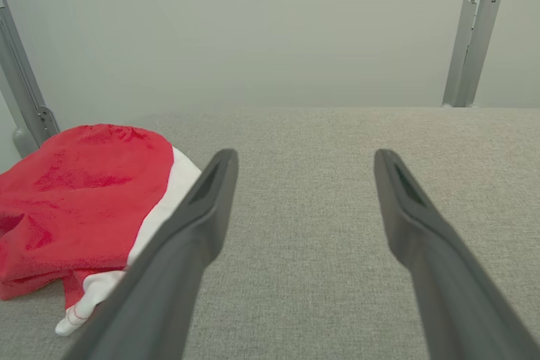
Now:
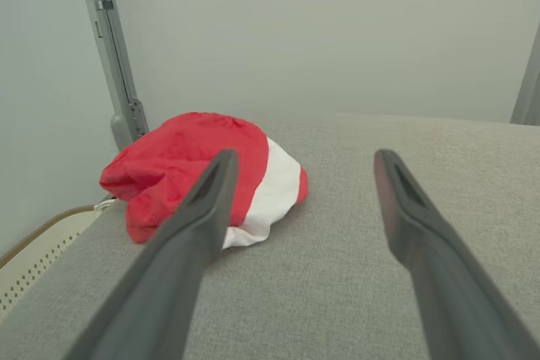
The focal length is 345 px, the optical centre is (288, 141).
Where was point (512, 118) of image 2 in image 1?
[444, 98]
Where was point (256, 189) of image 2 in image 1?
[149, 214]
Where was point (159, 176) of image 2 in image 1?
[18, 217]
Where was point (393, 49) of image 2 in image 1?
[320, 35]
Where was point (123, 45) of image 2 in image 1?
[21, 47]
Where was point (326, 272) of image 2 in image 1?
[230, 313]
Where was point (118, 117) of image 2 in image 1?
[21, 131]
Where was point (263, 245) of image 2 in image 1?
hidden
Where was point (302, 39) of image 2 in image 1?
[224, 29]
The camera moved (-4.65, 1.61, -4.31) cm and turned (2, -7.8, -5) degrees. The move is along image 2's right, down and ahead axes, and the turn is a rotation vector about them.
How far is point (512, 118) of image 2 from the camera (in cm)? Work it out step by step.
In image 1: (444, 98)
Lens distortion: small
Without the rotation = (444, 98) rotated by (-2, 7.8, 5) degrees = (507, 124)
Disparity in y = 124 - 118 = 6 px, too small to triangulate
Depth by eye ≈ 77.6 cm
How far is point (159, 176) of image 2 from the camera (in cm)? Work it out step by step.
In image 1: (18, 217)
Lens distortion: too large to triangulate
Depth by eye ≈ 30.2 cm
